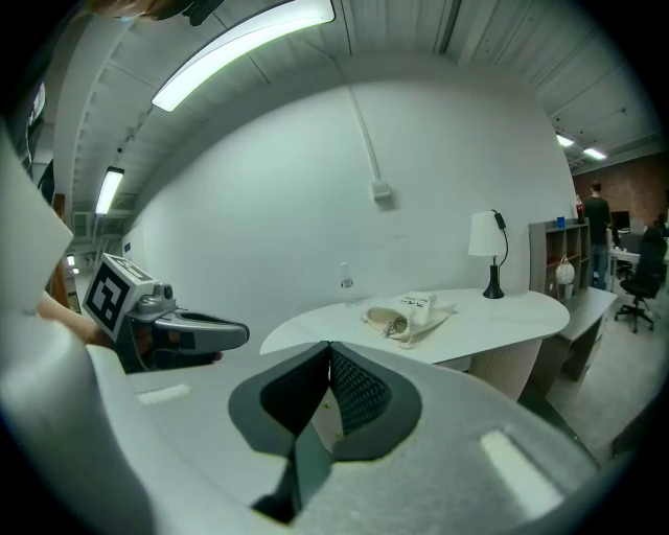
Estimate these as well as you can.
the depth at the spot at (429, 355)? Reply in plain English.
The spot at (429, 355) has a depth from the camera of 34.4 cm.
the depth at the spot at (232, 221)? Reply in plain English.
The spot at (232, 221) has a depth from the camera of 100.1 cm.
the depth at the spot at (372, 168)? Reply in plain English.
The spot at (372, 168) has a depth from the camera of 77.8 cm.
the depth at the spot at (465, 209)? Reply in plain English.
The spot at (465, 209) has a depth from the camera of 70.2 cm.
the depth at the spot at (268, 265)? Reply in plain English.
The spot at (268, 265) has a depth from the camera of 97.9 cm.
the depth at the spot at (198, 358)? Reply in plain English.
The spot at (198, 358) has a depth from the camera of 13.0 cm.
